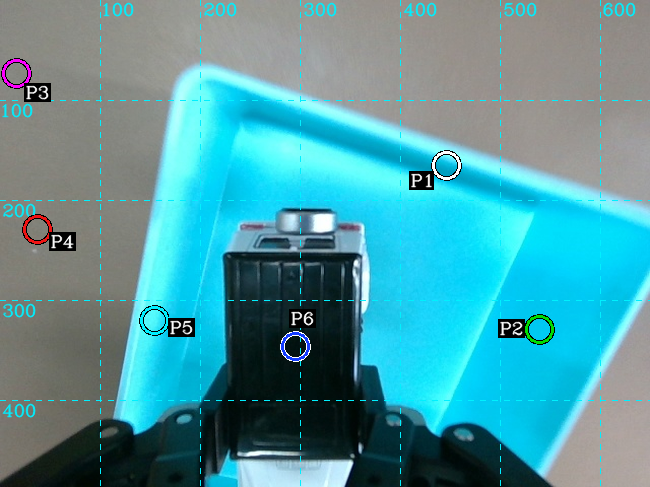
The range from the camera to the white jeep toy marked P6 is 126mm.
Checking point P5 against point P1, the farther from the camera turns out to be point P1.
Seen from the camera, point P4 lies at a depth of 271mm.
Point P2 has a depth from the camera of 252mm.
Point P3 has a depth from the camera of 244mm.
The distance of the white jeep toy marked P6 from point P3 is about 259mm.
